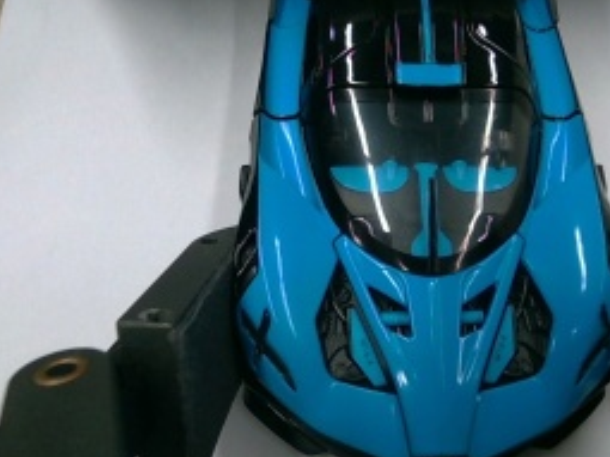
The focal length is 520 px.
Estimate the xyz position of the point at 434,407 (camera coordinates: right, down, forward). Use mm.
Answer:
(18, 25, 70)

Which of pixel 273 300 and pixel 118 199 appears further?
pixel 118 199

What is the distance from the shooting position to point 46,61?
0.475ft

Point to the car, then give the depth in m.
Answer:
(429, 230), 0.075 m

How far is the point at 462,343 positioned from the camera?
0.071 m

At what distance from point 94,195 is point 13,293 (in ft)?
0.086

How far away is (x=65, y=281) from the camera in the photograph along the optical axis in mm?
117

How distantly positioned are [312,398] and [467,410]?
0.022 meters

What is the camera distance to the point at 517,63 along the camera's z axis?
81 millimetres

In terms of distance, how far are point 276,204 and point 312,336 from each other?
2.1cm

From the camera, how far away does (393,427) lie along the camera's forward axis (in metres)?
0.071

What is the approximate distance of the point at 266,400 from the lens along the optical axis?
81 mm

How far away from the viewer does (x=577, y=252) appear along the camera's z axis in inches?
2.88

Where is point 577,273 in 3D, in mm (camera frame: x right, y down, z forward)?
(40, 7, 72)

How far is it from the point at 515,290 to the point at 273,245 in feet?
0.119

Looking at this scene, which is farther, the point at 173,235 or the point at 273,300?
the point at 173,235

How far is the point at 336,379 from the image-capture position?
0.074 meters
